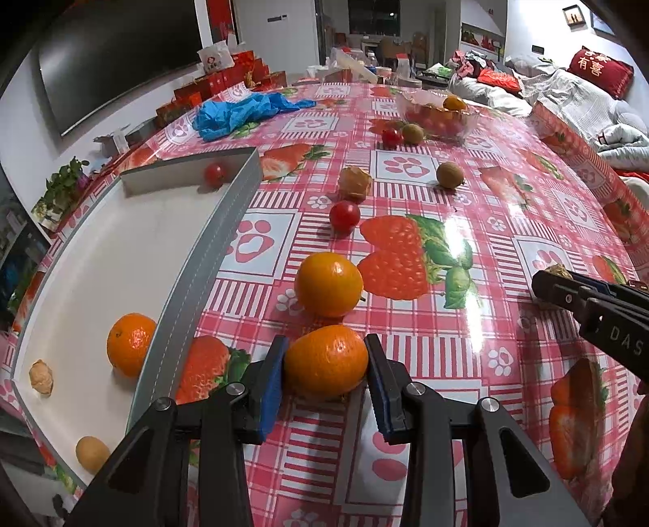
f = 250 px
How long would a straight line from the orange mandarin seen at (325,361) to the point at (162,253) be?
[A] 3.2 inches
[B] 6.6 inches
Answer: [B]
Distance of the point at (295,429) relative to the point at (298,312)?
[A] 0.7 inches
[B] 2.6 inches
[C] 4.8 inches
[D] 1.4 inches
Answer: [B]
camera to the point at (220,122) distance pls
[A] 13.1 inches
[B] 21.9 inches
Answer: [A]
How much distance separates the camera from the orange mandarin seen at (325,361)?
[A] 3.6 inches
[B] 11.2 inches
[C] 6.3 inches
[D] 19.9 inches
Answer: [A]
